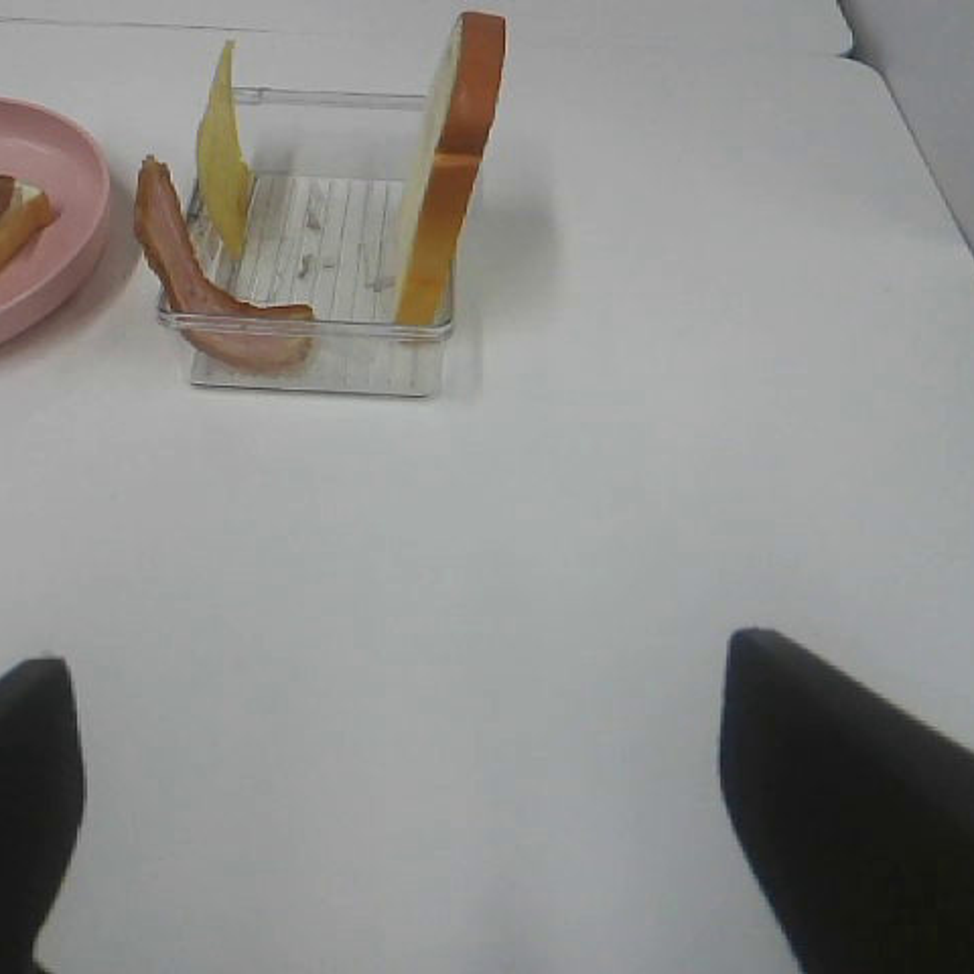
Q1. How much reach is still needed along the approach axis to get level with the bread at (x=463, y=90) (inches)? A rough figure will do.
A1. 14

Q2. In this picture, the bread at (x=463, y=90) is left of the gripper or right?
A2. right

